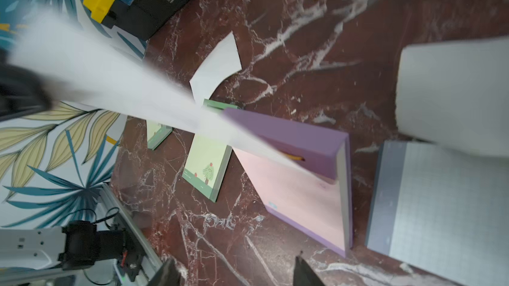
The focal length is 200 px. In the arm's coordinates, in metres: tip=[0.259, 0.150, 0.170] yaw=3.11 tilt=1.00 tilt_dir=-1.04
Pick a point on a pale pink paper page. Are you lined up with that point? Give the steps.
Pale pink paper page: at (293, 192)
Where the gripper would land, going straight down: (328, 247)
Gap right in the image ~ 0.000 m
Gap up in the image ~ 0.043 m
Image right, in the arm's axes = (cos(yaw), sin(yaw)) = (cos(3.11), sin(3.11)) = (-1.000, 0.032)
Image up, in the arm's axes = (-sin(yaw), cos(yaw)) = (-0.032, -1.000)
Move = gap right * image right + gap up * image up = 0.000 * (-1.000, 0.032) + 0.043 * (-0.032, -1.000) = (-0.001, -0.043) m
Goal = tip + move = (0.259, 0.150) + (-0.001, -0.043) = (0.258, 0.107) m
Distance to move = sqrt((-0.001)**2 + (-0.043)**2) = 0.043 m
Lined up (within 0.02 m)? 0.043 >= 0.02, so no
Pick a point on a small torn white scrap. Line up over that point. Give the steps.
Small torn white scrap: at (221, 64)
Where the gripper would land, going straight down: (328, 247)
Gap right in the image ~ -0.148 m
Gap up in the image ~ 0.283 m
Image right, in the arm's axes = (cos(yaw), sin(yaw)) = (cos(3.11), sin(3.11)) = (-1.000, 0.032)
Image up, in the arm's axes = (-sin(yaw), cos(yaw)) = (-0.032, -1.000)
Move = gap right * image right + gap up * image up = -0.148 * (-1.000, 0.032) + 0.283 * (-0.032, -1.000) = (0.139, -0.288) m
Goal = tip + move = (0.259, 0.150) + (0.139, -0.288) = (0.398, -0.138) m
Distance to move = sqrt(0.139**2 + (-0.288)**2) = 0.320 m
Lined up before moving (within 0.02 m)? 0.320 >= 0.02, so no
